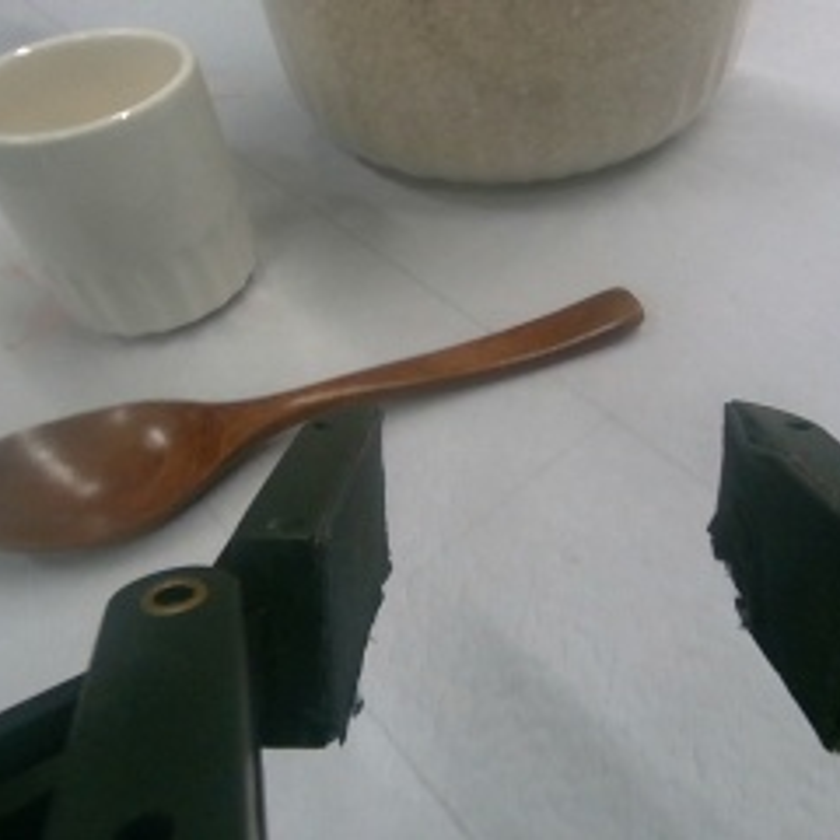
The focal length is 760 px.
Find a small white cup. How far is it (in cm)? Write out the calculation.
Location: (162, 232)
Edges: (14, 230), (217, 129)
Size in the image = sqrt((217 - 14)**2 + (230 - 129)**2) = 227 px
Actual size ~ 6.0 cm
Distance from the camera = focal length * actual size / size in the image = 760 * 6.0 / 227 = 20.1 cm
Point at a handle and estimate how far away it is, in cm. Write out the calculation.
Location: (533, 341)
Edges: (305, 412), (639, 307)
Size in the image = sqrt((639 - 305)**2 + (412 - 307)**2) = 350 px
Actual size ~ 9.9 cm
Distance from the camera = focal length * actual size / size in the image = 760 * 9.9 / 350 = 21.5 cm
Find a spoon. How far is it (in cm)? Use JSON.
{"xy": [71, 484], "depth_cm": 18.6}
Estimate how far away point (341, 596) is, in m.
0.08
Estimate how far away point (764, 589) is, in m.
0.09
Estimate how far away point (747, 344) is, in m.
0.21
